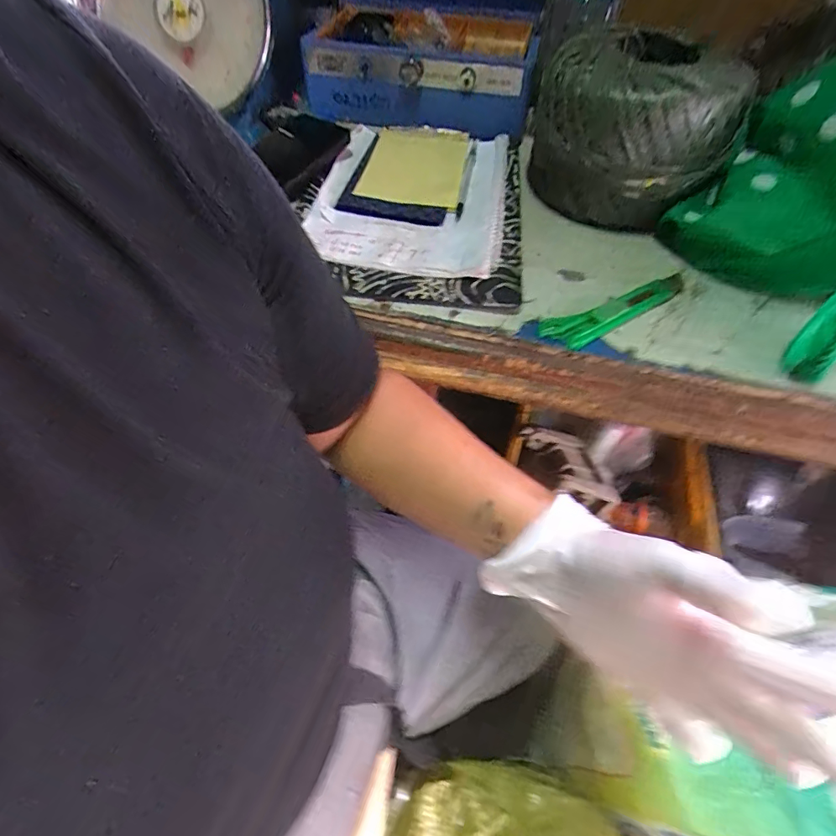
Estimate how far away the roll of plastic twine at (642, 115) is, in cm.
46.0
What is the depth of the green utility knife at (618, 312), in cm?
40.9
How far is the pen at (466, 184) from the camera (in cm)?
50.8
